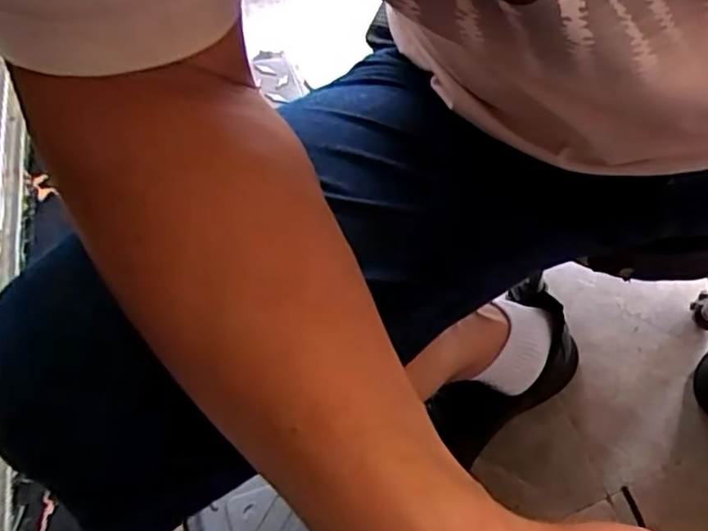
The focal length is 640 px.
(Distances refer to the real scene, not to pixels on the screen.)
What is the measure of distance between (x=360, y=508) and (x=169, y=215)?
0.409 feet

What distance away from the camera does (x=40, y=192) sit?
2.865 feet

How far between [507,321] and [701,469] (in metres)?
0.27

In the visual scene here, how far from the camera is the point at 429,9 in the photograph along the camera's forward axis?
0.956 feet

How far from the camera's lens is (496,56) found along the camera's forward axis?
30.0 cm

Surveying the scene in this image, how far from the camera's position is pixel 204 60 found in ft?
0.96

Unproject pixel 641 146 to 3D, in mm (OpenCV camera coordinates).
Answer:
(155, -64, 323)

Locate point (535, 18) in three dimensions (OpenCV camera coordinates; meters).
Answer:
(0.075, -0.099, 0.255)

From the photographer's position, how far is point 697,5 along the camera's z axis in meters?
0.28

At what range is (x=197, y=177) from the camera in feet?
0.85

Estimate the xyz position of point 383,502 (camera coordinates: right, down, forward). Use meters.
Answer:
(0.010, 0.065, 0.173)

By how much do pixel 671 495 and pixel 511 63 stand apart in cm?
48.9

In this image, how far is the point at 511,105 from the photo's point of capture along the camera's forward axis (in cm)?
36.9

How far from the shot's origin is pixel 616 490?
0.59 meters

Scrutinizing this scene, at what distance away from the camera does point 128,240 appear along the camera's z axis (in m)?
0.24

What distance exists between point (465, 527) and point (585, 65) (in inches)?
7.92
